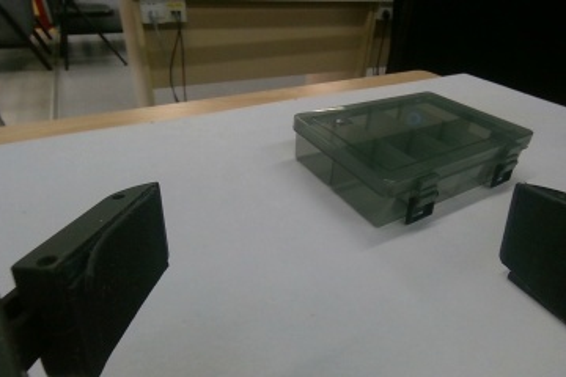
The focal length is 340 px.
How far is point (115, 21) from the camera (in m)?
2.868
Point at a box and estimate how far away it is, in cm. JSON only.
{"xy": [365, 150], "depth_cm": 30.0}
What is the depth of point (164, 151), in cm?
35.0
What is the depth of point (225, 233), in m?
0.255
